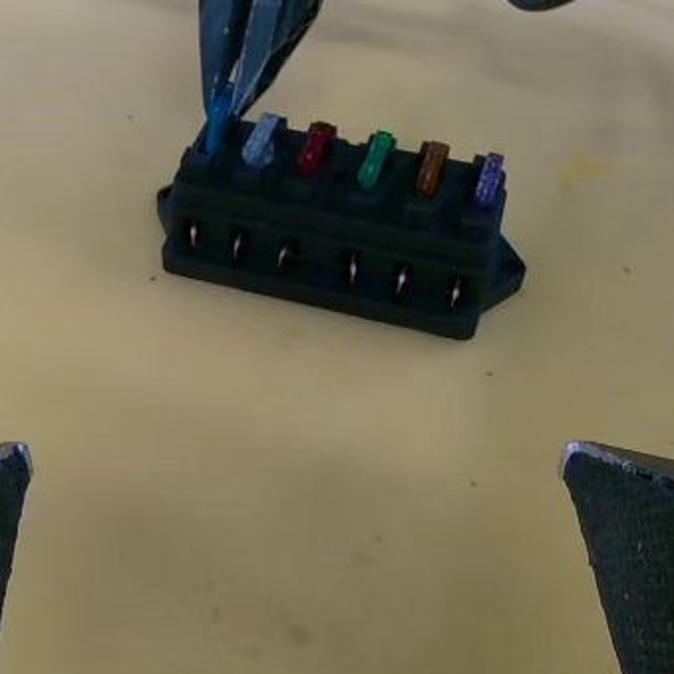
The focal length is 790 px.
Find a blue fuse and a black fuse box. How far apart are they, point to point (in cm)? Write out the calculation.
Blue fuse: at (259, 150), depth ~ 21.6 cm
Black fuse box: at (392, 255), depth ~ 21.6 cm
Difference in the image plane ~ 4.7 cm
Depth difference = 21.6 - 21.6 = 0.0 cm
Straight-line distance = sqrt(difference in the image plane**2 + depth difference**2) = sqrt(4.7**2 + 0.0**2) = 4.7 cm
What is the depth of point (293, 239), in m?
0.22
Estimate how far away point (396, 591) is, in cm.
17.3
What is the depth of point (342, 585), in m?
0.17
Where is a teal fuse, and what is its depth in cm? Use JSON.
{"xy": [384, 142], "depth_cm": 21.2}
